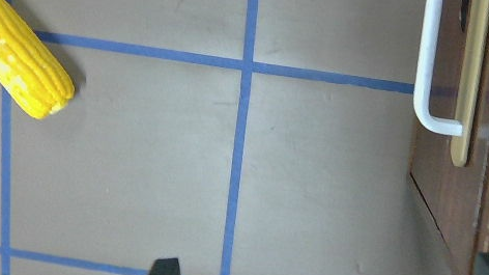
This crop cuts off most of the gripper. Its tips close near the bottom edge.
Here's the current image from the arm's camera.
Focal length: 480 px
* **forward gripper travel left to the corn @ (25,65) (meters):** 0.284
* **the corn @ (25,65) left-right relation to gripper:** left
